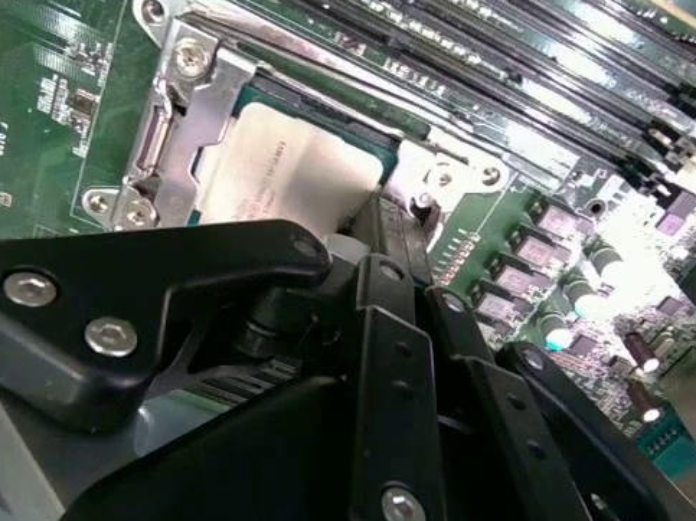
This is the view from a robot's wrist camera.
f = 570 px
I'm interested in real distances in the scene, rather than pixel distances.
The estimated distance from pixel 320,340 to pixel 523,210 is 8.0 cm.
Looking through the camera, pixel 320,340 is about 10.9 cm away.
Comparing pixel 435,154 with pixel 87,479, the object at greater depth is pixel 435,154.
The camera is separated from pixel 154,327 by 7.5 cm.
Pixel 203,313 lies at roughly 9.5 cm from the camera.
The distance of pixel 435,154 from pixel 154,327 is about 9.3 cm.
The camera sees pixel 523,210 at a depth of 16.0 cm.
